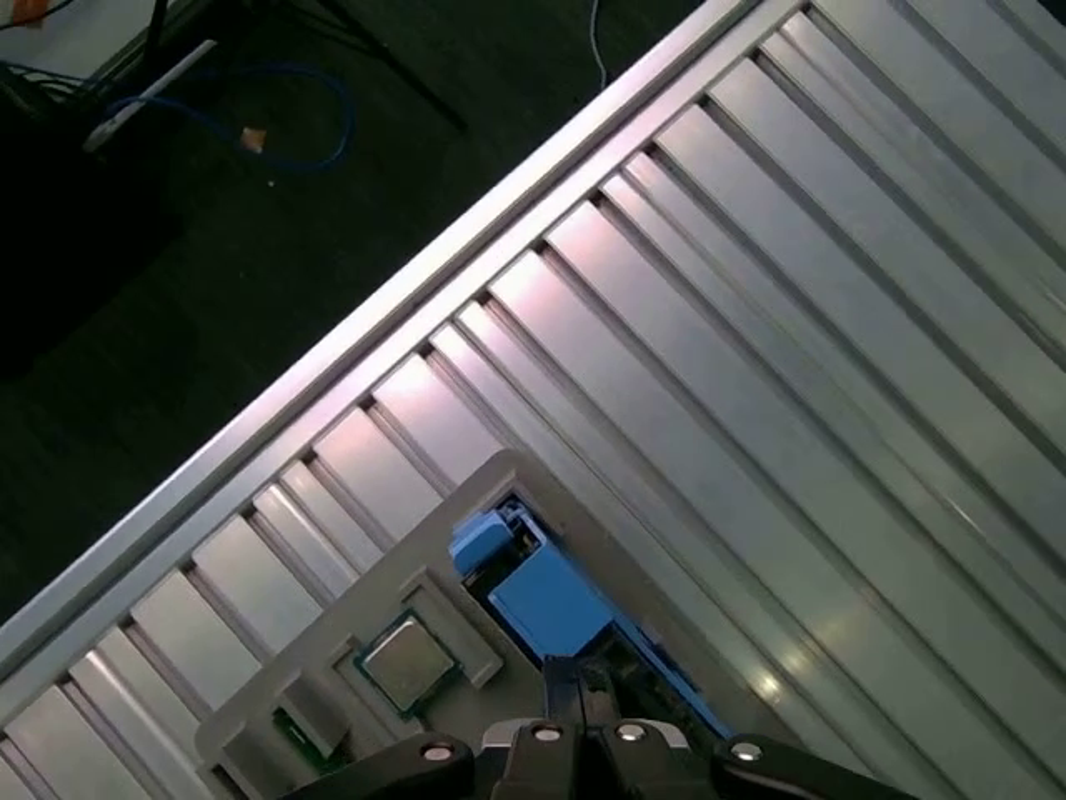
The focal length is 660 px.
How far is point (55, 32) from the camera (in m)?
1.028
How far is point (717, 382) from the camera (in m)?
0.333
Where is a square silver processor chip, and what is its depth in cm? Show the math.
Location: (408, 662)
Opposite edges: (380, 688), (434, 639)
Size in pixels = sqrt((434 - 380)^2 + (688 - 639)^2) = 73 px
Actual size ≈ 3.3 cm
Depth = focal length * actual size / size in pixels = 660 * 3.3 / 73 = 29.8 cm
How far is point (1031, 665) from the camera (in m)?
0.323
